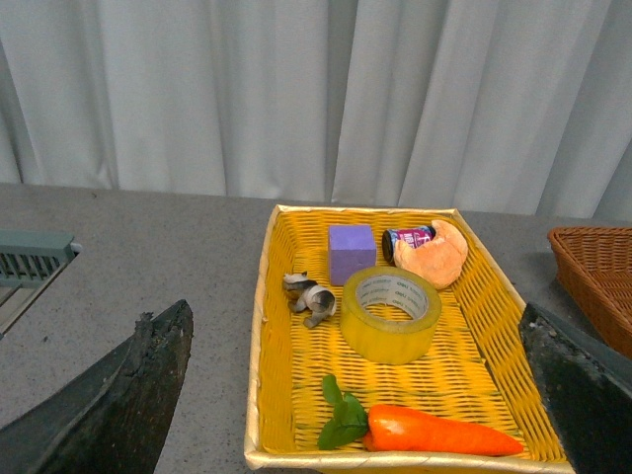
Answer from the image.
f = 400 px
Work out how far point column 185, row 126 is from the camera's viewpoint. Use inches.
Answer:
26.0 in.
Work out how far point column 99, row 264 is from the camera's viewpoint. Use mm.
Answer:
555 mm.
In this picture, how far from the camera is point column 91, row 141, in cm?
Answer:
69.4 cm.
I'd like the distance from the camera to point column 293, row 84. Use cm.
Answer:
61.8 cm.
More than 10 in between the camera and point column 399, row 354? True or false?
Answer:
True.
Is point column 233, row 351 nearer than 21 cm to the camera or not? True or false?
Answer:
False.
